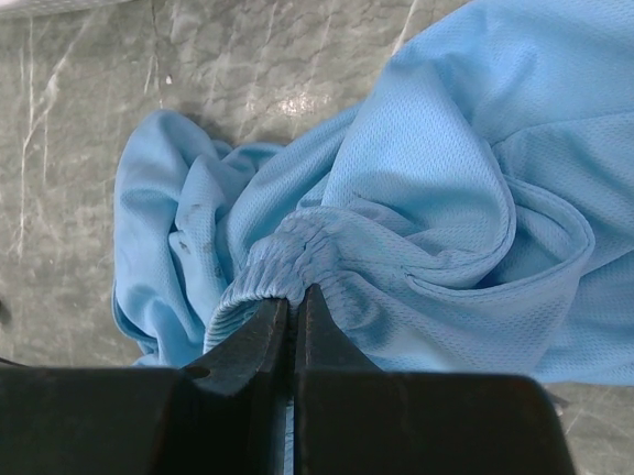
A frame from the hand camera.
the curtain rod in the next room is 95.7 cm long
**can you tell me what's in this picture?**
a black gripper is pinching a crumpled piece of light blue fabric that's spread over a grey, marbled surface.

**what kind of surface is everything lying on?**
a grey marble-look surface

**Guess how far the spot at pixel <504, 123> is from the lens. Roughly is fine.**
17 centimetres

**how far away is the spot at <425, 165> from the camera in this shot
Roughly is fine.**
16 centimetres

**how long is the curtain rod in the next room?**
the curtain rod in the next room is 95.7 cm long.

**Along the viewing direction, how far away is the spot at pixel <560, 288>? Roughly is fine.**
16 centimetres

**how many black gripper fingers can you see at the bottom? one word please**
two

